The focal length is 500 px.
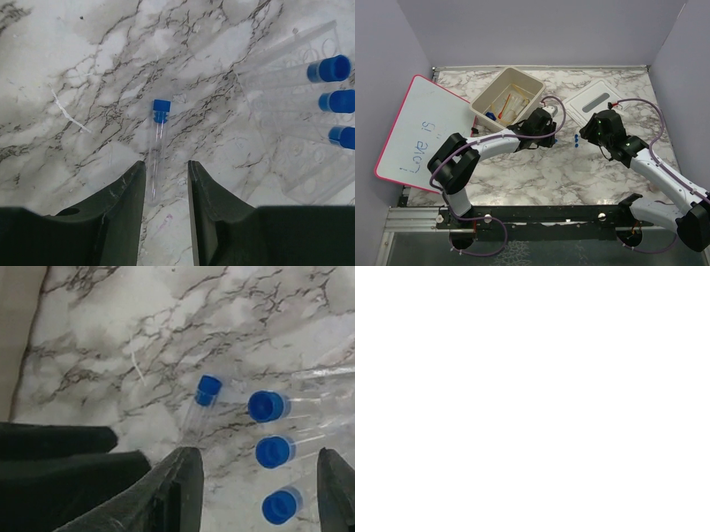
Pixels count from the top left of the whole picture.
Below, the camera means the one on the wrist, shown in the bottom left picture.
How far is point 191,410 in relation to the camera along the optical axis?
0.33 meters

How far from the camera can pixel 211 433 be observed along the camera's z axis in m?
0.32

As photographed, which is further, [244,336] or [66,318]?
[66,318]

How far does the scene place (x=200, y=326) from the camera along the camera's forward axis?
1.056 feet

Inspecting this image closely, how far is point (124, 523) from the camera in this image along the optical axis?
0.302ft

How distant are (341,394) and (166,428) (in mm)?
125

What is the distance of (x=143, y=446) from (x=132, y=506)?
0.25 m

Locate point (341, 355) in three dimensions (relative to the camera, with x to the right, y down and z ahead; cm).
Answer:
(9.1, -2.4, 26.7)

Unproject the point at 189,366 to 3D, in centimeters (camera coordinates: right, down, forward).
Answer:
(0.9, -2.1, 32.9)

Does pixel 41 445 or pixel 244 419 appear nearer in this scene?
pixel 41 445

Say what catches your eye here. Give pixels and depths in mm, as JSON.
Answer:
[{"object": "single tube", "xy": [203, 399], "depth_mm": 312}]

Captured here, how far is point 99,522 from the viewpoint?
0.312 feet

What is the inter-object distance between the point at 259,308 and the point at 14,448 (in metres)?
0.15

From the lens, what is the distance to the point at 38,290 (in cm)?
39.8

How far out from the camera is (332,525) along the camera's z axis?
104 mm

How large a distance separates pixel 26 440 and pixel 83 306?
144 mm

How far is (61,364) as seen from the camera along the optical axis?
1.307ft

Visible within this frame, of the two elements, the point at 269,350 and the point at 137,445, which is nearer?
the point at 269,350
